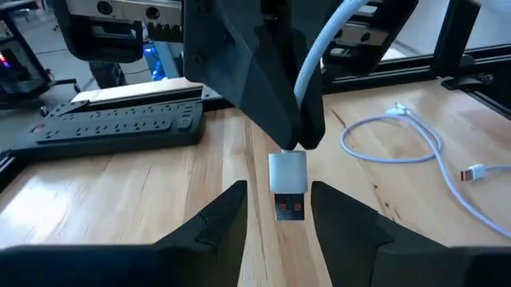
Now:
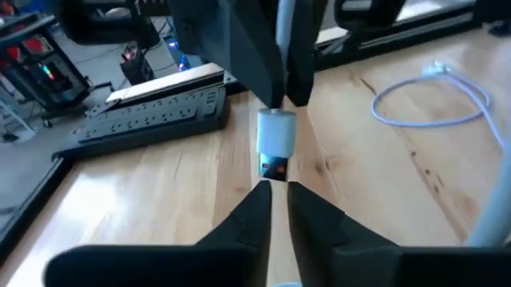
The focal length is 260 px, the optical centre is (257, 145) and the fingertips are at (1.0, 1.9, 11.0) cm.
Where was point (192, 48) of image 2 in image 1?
[199, 77]
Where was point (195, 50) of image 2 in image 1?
[200, 79]
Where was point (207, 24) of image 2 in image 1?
[216, 57]
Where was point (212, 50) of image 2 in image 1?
[221, 83]
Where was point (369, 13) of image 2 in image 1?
[351, 60]
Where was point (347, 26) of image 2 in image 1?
[330, 67]
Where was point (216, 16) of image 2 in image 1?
[226, 51]
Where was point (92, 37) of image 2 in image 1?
[94, 53]
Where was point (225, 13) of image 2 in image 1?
[241, 55]
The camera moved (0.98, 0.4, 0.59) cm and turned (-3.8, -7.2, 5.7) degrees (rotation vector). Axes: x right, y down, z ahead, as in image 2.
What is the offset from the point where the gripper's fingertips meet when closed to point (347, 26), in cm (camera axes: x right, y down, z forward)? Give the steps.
Same point in image 1: (330, 67)
Lens distortion: small
With the camera's turn undone = (330, 67) rotated by (3.8, 7.2, -5.7) degrees = (359, 35)
Disparity in x = 359 - 347 = 12 px
Pixels from centre = 359 - 257 = 102 px
Depth = (focal length * move right - pixels from centre * move ahead) / disparity = (260 * 0.98 - 102 * 0.59) / 12 = (254.8 - 60.18) / 12 = 194.62 / 12 = 16.2 cm
Right of the camera = (x - centre x) * depth / focal length = (347 - 257) * 16.2 / 260 = 5.6 cm
Down from the camera = (y - centre y) * depth / focal length = (26 - 145) * 16.2 / 260 = -7.4 cm
From the fingertips = (right, down, depth) - fingertips = (5.6, -7.4, 16.2) - (1.0, 1.9, 11.0) = (4.6, -9.3, 5.2) cm
If I closed now, would that point be between the fingertips? no
